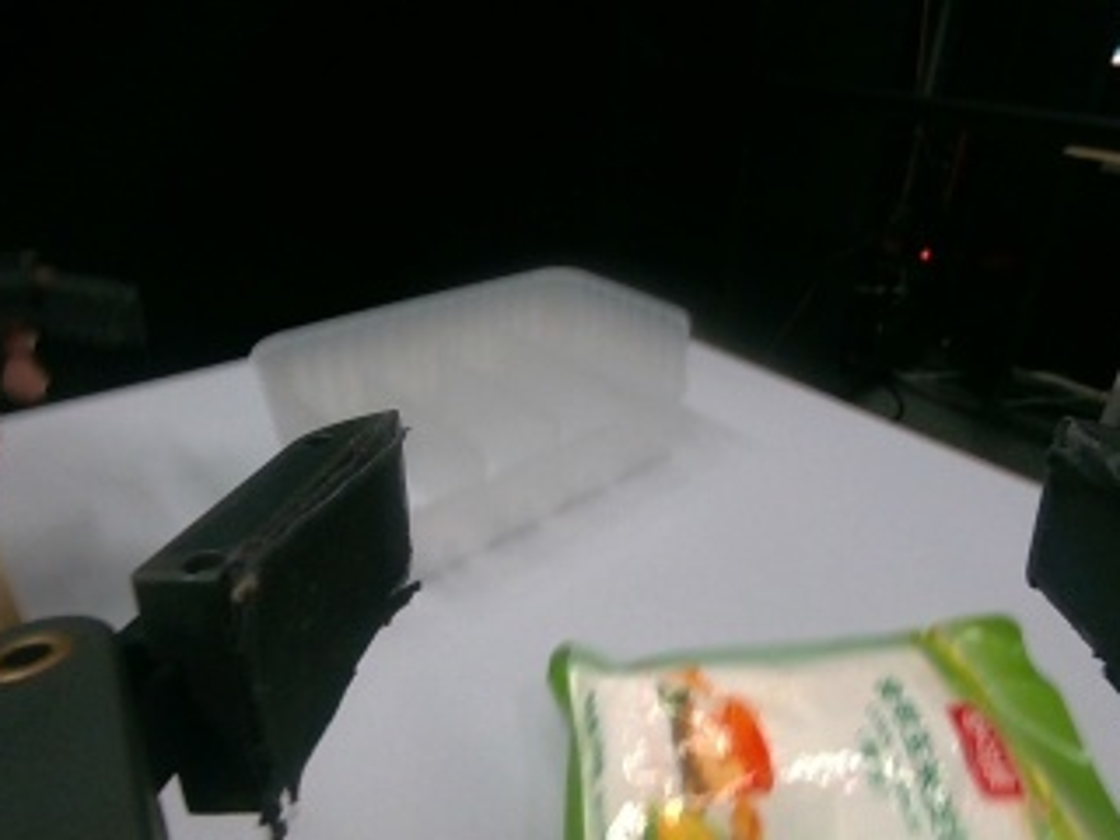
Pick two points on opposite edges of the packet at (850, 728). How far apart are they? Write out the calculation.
Actual size ≈ 20.8 cm
Opposite edges: (572, 728), (1072, 728)
Size in the image = 1072 - 572 = 500 px
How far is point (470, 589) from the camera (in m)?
0.390
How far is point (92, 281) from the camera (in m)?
0.324
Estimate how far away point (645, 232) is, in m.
1.510
